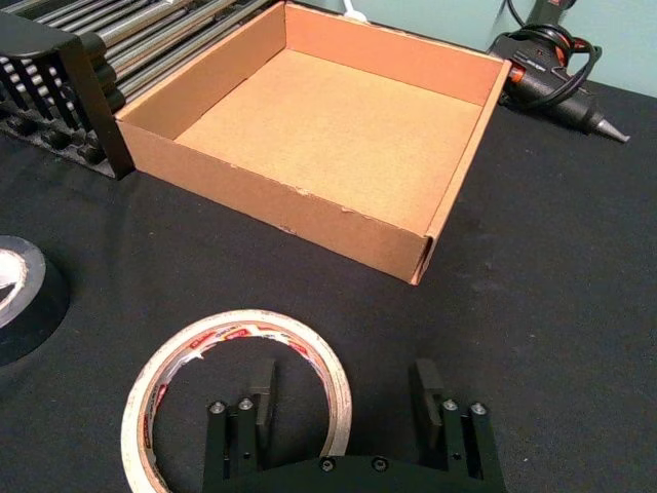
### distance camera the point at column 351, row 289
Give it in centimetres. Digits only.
22

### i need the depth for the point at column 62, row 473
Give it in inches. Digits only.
6

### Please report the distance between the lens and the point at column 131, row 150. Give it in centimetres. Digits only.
25

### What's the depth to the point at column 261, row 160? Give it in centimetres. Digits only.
27

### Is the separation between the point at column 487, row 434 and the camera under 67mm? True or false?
False

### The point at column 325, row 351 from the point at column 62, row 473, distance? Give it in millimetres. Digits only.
115

